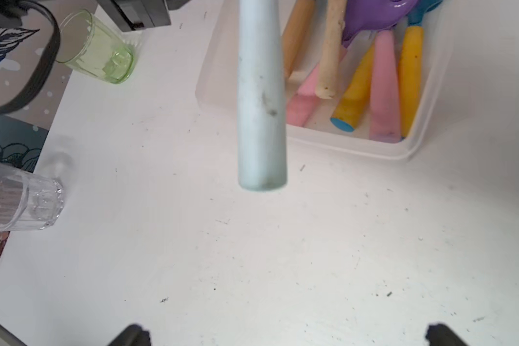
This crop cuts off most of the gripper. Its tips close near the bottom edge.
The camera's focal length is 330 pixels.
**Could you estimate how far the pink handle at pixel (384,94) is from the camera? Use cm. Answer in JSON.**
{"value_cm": 28.5}

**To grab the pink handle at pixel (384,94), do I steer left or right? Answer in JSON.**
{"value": "right"}

